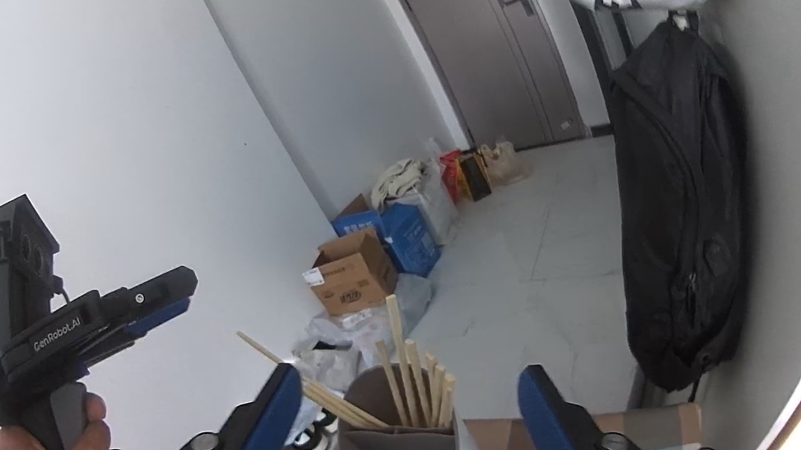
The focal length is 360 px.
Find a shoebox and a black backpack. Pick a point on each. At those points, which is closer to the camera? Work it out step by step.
Shoebox: at (351, 276), depth ≈ 120.1 cm
Black backpack: at (680, 145), depth ≈ 22.5 cm
Comparison: 22.5 < 120.1
Closer: black backpack
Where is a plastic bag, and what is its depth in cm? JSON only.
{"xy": [506, 169], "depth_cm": 190.5}
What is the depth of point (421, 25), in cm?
200.5
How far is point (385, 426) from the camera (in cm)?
27.5
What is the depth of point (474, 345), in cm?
107.8
